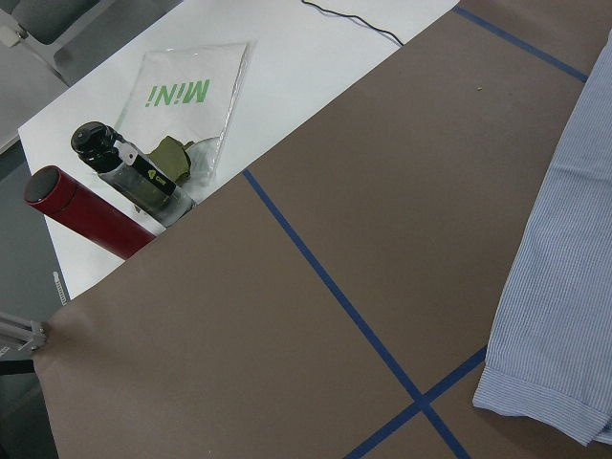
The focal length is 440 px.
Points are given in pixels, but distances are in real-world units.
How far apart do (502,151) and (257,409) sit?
0.42m

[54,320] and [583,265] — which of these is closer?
[583,265]

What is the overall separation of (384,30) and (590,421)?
28.41 inches

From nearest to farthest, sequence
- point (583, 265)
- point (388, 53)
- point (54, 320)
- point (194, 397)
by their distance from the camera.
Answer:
1. point (583, 265)
2. point (194, 397)
3. point (54, 320)
4. point (388, 53)

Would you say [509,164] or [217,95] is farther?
[217,95]

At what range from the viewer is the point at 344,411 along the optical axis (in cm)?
46.5

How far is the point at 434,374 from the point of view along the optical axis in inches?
17.81

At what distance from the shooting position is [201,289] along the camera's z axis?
59.1cm

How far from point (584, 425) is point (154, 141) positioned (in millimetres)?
842

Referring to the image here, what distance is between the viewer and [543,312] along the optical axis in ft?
1.45

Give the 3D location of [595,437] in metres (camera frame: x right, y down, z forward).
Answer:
(0.244, 0.174, 0.373)

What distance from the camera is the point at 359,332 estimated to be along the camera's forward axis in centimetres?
49.6

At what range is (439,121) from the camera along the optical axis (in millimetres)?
585

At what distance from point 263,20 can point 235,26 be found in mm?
68

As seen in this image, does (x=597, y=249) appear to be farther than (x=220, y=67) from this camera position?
No

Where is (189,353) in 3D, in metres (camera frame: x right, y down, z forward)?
(-0.145, 0.151, 0.555)

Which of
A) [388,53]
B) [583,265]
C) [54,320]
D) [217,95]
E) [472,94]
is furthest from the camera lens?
[217,95]

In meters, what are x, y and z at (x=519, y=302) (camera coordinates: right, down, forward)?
(0.217, 0.072, 0.453)

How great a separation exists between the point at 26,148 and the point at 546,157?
43.01 inches

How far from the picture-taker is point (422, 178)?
557 millimetres

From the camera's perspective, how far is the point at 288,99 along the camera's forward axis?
2.762 feet

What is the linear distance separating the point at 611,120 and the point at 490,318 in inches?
10.85

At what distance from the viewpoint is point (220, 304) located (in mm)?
571
